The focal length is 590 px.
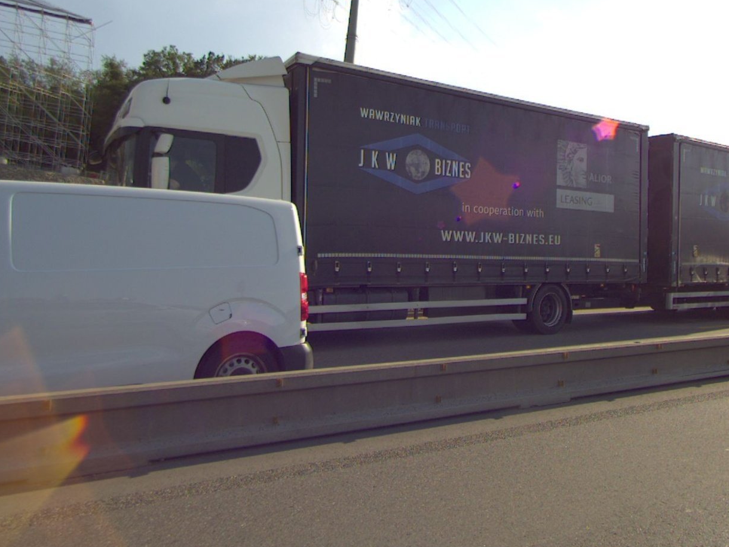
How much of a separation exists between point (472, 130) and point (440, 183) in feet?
3.62

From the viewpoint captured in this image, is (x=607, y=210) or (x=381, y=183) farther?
(x=607, y=210)

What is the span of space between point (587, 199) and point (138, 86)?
8.00m

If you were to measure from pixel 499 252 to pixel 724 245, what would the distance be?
7.22 metres

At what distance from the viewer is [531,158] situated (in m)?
10.3

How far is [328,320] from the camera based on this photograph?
5.39 meters

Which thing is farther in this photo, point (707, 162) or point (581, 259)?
point (707, 162)

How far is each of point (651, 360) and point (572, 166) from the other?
510 cm

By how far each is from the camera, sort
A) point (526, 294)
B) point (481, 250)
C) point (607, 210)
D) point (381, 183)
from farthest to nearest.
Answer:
point (607, 210)
point (526, 294)
point (481, 250)
point (381, 183)

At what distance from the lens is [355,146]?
859 centimetres

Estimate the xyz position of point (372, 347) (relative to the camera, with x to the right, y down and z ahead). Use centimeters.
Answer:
(12, 102, 848)

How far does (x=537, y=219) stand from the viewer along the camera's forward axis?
10.4 m

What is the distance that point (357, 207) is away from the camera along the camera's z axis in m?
8.51

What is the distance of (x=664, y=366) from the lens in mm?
6730

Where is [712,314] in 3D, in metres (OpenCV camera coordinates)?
(8.30, 0.94, 13.66)

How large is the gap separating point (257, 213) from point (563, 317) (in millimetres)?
7603

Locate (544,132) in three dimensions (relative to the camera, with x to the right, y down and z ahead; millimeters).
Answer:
(3241, -2441, 10354)

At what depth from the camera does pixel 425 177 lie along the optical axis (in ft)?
30.2

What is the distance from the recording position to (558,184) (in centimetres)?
1062

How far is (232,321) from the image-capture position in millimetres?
4919

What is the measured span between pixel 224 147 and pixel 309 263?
315 cm

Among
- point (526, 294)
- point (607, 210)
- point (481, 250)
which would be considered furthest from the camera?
point (607, 210)

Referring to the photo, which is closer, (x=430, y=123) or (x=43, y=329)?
(x=43, y=329)
